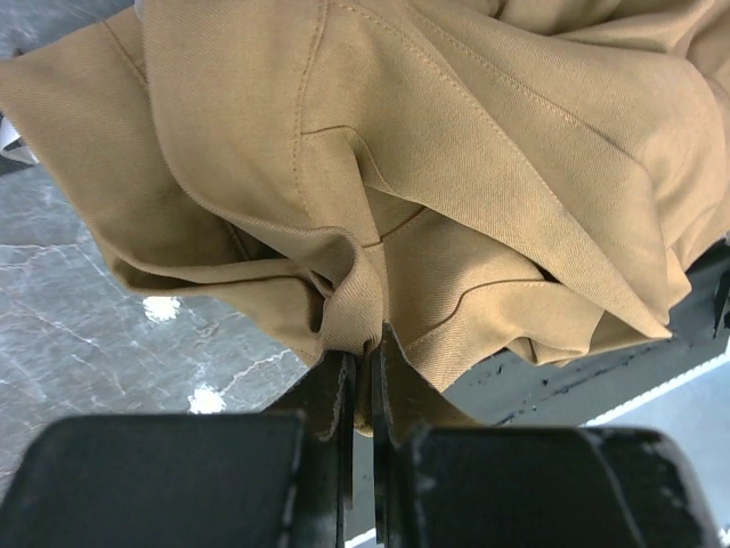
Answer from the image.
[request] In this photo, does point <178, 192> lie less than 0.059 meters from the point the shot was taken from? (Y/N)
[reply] N.
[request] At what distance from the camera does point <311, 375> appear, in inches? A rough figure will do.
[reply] Roughly 4 inches.
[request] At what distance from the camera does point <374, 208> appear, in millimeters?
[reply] Roughly 164 millimeters.
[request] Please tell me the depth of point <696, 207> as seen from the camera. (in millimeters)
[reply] Roughly 199 millimeters.
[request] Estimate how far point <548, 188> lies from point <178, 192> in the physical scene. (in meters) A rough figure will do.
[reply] Roughly 0.12 meters.
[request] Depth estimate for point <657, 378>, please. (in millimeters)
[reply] Roughly 399 millimeters.
